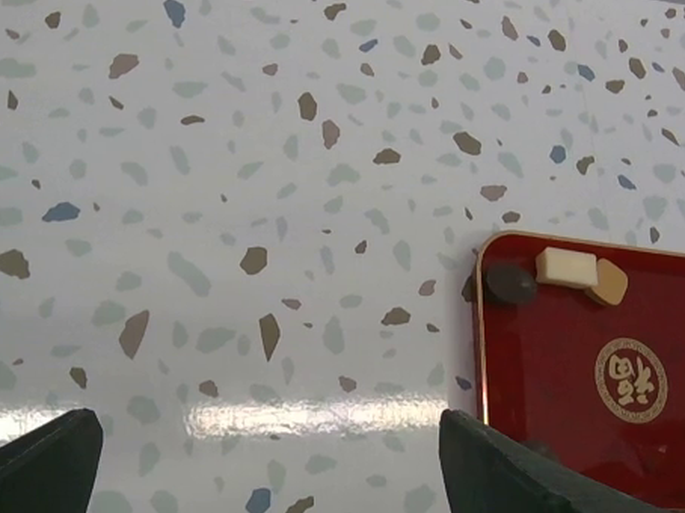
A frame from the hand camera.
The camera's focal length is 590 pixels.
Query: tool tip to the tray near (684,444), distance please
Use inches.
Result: ~13.8 inches.
